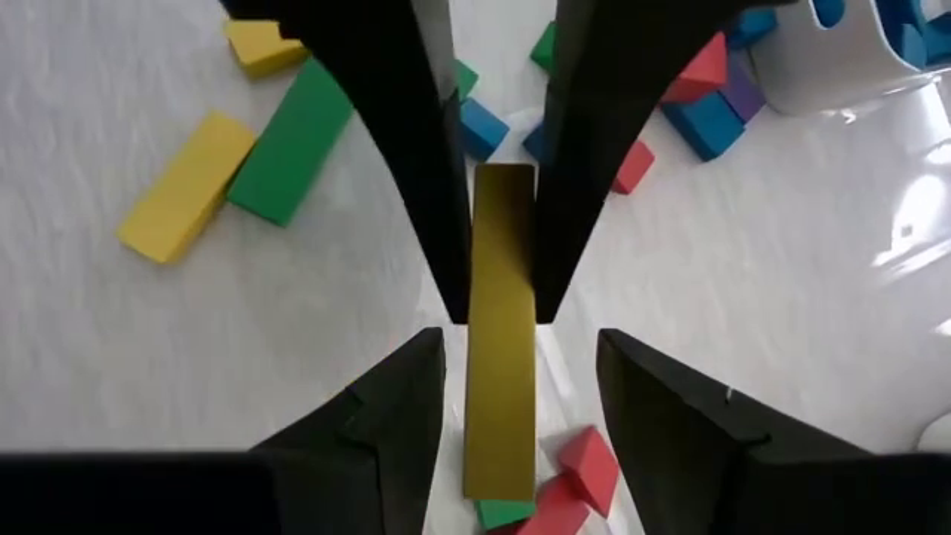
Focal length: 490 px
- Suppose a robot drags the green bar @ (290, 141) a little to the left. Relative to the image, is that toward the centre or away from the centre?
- away from the centre
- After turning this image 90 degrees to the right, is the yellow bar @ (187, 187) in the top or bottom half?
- top
